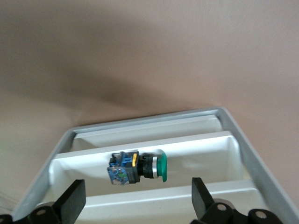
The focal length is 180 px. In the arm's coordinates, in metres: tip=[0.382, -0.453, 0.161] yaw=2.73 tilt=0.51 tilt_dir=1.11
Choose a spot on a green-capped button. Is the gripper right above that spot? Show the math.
Green-capped button: at (138, 168)
Spot straight below the gripper: (146, 94)
Gap right in the image ≈ -0.009 m
Gap up in the image ≈ -0.050 m
Image right, in the arm's axes = (cos(yaw), sin(yaw)) = (cos(2.73), sin(2.73)) = (-0.916, 0.400)
Image up, in the arm's axes = (-sin(yaw), cos(yaw)) = (-0.400, -0.916)
Move = gap right × image right + gap up × image up = -0.009 × (-0.916, 0.400) + (-0.050) × (-0.400, -0.916) = (0.028, 0.042) m
Target = tip + move = (0.382, -0.453) + (0.028, 0.042) = (0.410, -0.411) m
Distance to move = √(0.028² + 0.042²) = 0.050 m
Lined up (within 0.02 m)? 0.050 ≥ 0.02, so no
